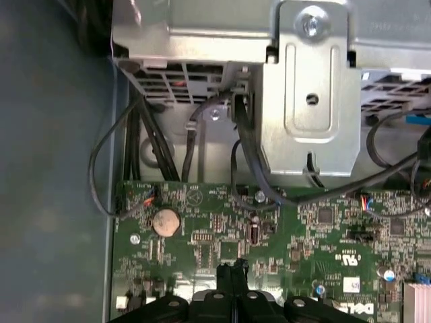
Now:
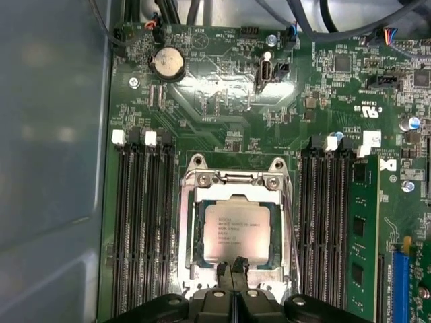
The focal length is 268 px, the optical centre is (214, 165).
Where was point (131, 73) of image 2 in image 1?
[132, 230]
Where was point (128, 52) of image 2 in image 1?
[129, 210]
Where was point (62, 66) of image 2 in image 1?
[72, 281]
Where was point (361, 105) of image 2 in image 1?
[341, 254]
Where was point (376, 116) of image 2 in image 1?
[355, 263]
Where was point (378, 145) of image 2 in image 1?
[357, 291]
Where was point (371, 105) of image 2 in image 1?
[351, 254]
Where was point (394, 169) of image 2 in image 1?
[371, 312]
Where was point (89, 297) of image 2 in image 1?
out of view
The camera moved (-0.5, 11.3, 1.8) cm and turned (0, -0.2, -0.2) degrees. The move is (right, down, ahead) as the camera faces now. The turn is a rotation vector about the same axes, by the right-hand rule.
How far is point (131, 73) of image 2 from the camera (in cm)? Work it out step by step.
Same point in image 1: (132, 230)
Lens distortion: small
Corrected for the turn = (132, 230) rotated by (0, 0.2, 0.2) degrees = (133, 230)
Parallax in y = 230 - 73 = 157 px
Pixels from centre = 230 - 165 = 65 px
Depth = (focal length × move down - pixels from centre × move ahead) / parallax = (268 × 11.3 - 65 × 1.8) / 157 = (3028.4 - 117) / 157 = 2911.4 / 157 = 18.5 cm
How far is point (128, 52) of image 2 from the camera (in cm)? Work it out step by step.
Same point in image 1: (129, 210)
Lens distortion: small
Corrected for the turn = (129, 210) rotated by (0, 0.2, 0.2) degrees = (130, 210)
Parallax in y = 210 - 52 = 158 px
Pixels from centre = 210 - 165 = 45 px
Depth = (focal length × move down - pixels from centre × move ahead) / parallax = (268 × 11.3 - 45 × 1.8) / 158 = (3028.4 - 81) / 158 = 2947.4 / 158 = 18.7 cm
